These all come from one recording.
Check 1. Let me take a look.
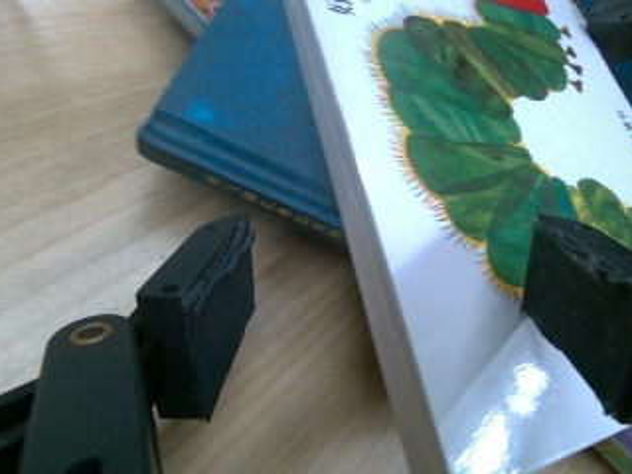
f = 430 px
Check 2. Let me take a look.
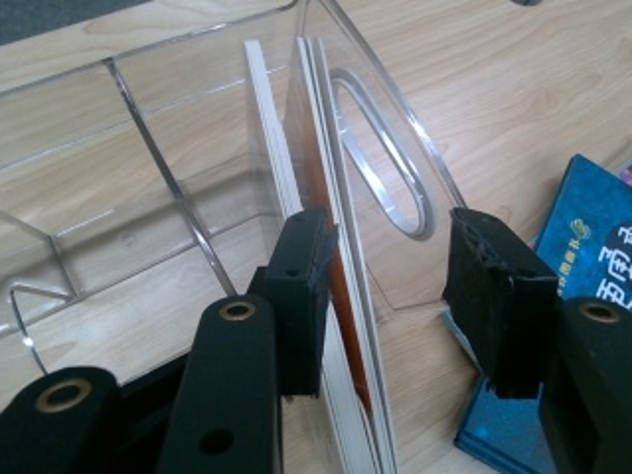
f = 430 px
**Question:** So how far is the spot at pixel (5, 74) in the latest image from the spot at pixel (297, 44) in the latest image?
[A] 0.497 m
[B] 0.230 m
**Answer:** B

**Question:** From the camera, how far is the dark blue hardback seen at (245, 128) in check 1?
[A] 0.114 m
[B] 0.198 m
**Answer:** A

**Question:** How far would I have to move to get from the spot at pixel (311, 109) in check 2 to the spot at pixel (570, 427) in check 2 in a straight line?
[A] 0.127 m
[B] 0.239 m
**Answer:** A

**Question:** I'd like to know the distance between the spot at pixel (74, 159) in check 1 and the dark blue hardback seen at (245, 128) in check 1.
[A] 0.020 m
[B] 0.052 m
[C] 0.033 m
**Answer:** B

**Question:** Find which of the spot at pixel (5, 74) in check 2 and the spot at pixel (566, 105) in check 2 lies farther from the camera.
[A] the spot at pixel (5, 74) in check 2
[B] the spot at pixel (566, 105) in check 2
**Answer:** B

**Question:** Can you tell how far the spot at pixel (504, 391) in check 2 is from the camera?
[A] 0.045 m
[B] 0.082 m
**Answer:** B

